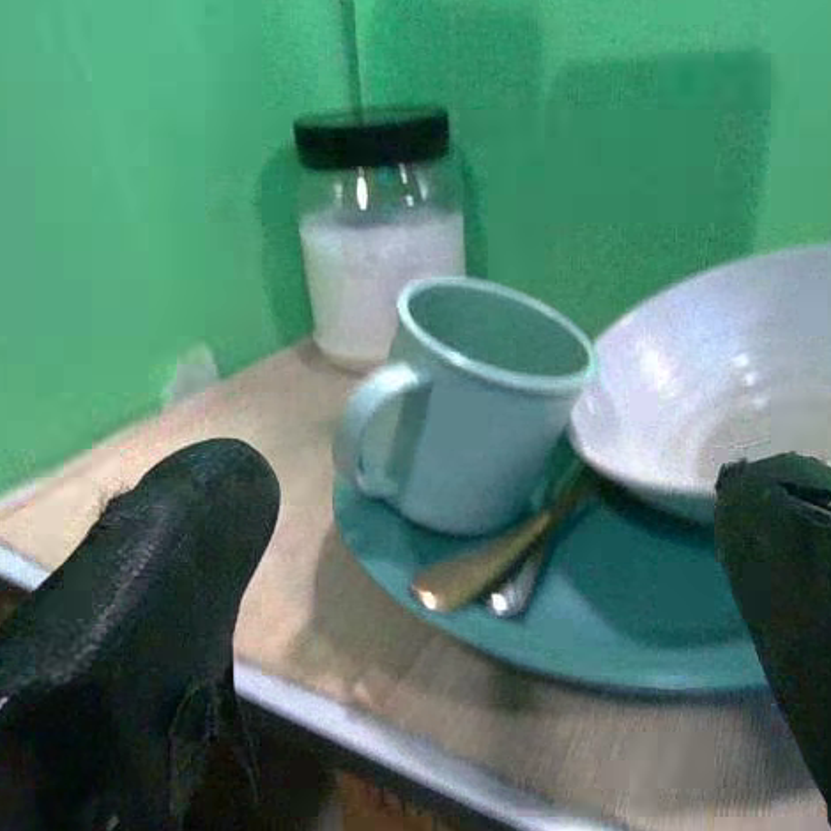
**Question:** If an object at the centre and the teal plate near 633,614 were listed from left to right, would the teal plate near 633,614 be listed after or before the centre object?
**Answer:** after

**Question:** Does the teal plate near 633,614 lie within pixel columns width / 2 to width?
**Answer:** yes

